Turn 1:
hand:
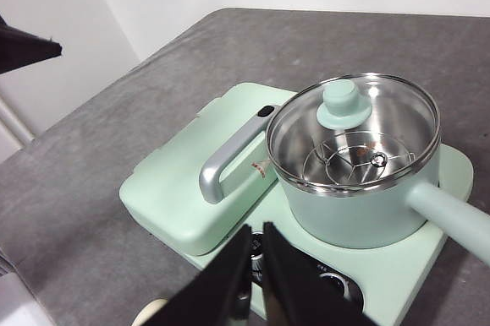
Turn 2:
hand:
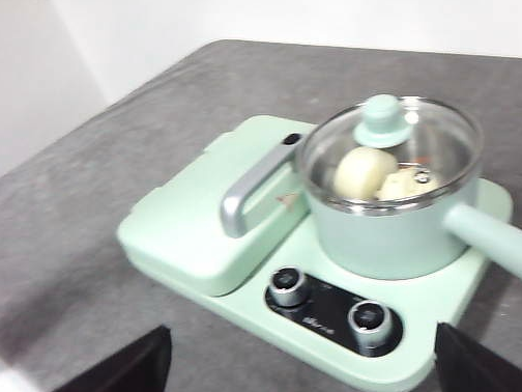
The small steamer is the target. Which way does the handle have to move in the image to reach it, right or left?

left

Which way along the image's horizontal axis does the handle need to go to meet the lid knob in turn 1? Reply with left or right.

left

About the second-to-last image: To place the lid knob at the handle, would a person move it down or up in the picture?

down

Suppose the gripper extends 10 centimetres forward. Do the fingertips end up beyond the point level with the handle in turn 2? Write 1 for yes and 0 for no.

0

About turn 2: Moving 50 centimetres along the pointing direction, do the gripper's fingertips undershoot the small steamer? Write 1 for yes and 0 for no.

0

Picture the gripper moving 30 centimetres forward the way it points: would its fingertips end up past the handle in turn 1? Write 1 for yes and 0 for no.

1

